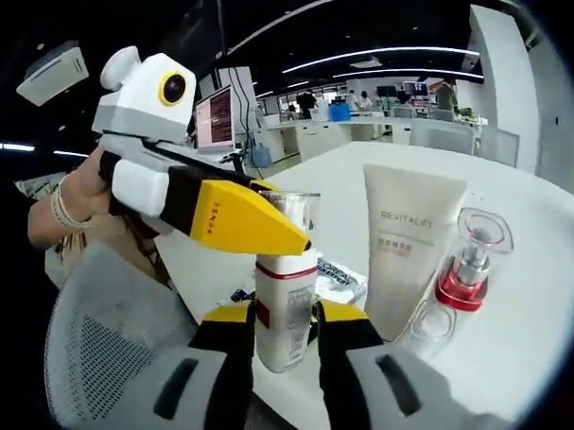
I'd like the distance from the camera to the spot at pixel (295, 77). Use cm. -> 489.7
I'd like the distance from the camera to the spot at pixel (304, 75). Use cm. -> 483.3
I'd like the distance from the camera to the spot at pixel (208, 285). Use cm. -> 29.8
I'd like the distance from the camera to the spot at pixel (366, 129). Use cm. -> 298.3
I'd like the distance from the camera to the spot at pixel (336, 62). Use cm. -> 420.4
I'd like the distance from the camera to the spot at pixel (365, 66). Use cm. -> 411.6
